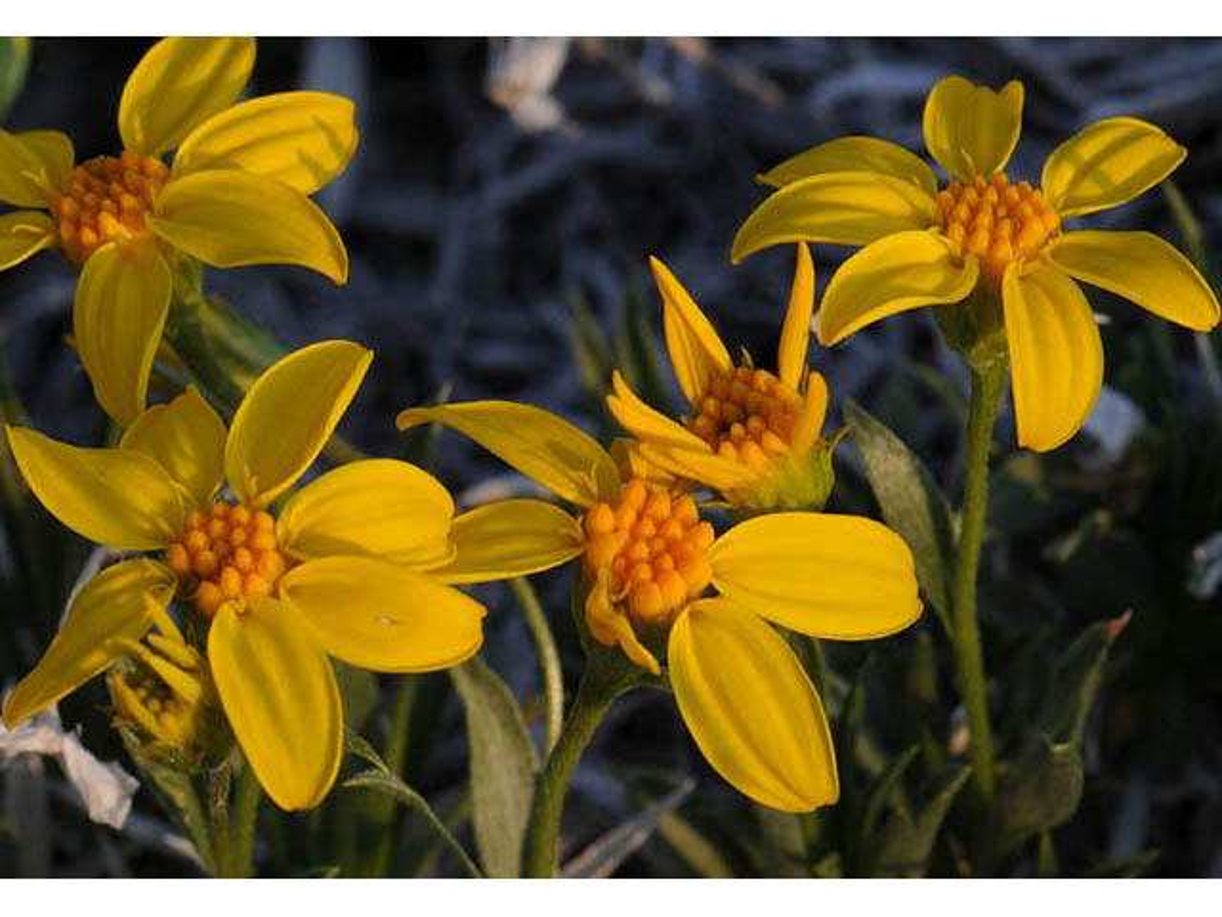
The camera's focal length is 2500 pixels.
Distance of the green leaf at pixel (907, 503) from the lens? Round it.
The distance between the camera and the green leaf at pixel (907, 503) comes out to 8 inches.
